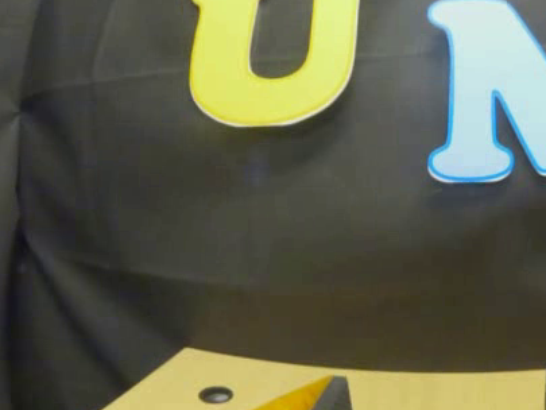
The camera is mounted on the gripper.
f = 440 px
**What is the Euclidean distance between the black cloth wall seen at <335, 244> and pixel <432, 405> in m?**
0.335

**Out of pixel <73, 194> and the black cloth wall seen at <335, 244>, which is closer in?**
black cloth wall seen at <335, 244>

**From the camera, how far is pixel <432, 405> in m?**
0.578

**i need the depth for pixel <143, 53>
I need it in m.**
0.802

**Work out how far pixel <419, 157> is from the camera's viewpoint. I need it in m.**
0.641

**Could you estimate how far pixel <216, 368> is from the camera in m?**
0.787

**Give me the depth of pixel <367, 89>. I need it in m.**
0.659

**Let me know the depth of pixel <545, 99>. I need it in m.**
0.554

